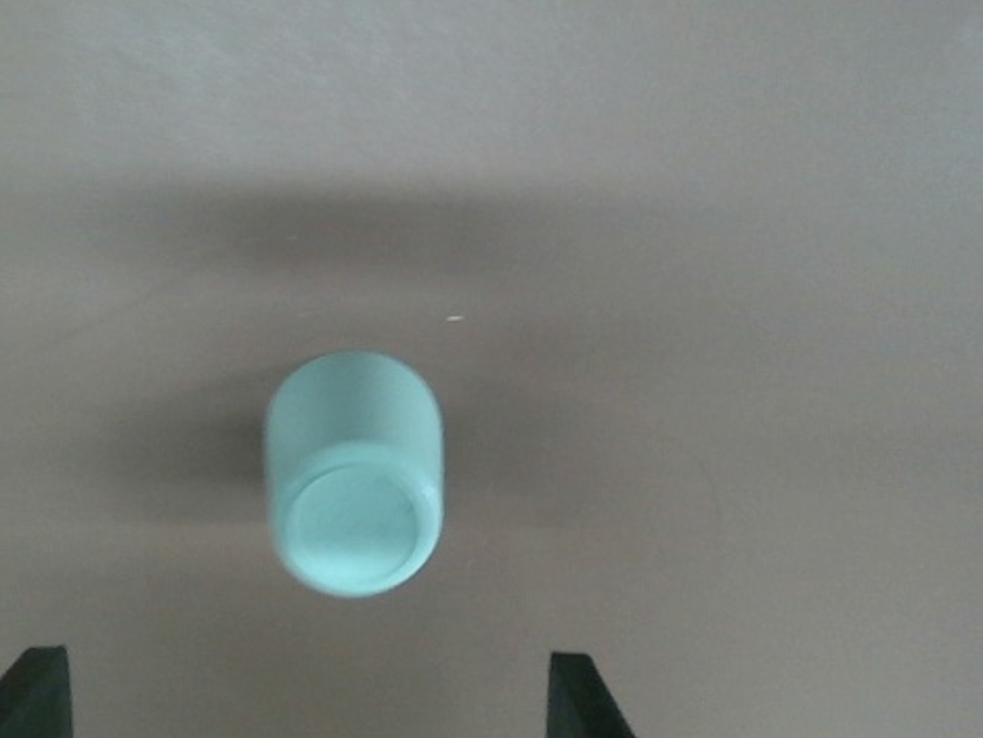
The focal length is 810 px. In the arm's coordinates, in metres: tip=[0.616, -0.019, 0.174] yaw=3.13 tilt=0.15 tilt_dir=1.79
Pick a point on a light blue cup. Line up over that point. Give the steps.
Light blue cup: pixel (355, 420)
Spot straight below the gripper: (324, 489)
Error right in the picture ≈ 0.011 m
Error up in the picture ≈ 0.012 m
Picture right, in the arm's axes = (cos(yaw), sin(yaw)) = (cos(3.13), sin(3.13)) = (-1.000, 0.012)
Picture up, in the arm's axes = (-sin(yaw), cos(yaw)) = (-0.012, -1.000)
Move = error right · picture right + error up · picture up = 0.011 · (-1.000, 0.012) + 0.012 · (-0.012, -1.000) = (-0.011, -0.012) m
Goal = tip + move = (0.616, -0.019) + (-0.011, -0.012) = (0.605, -0.031) m
Distance to move = √((-0.011)² + (-0.012)²) = 0.016 m
Lined up to begin with (within 0.02 m)? 0.016 < 0.02, so yes
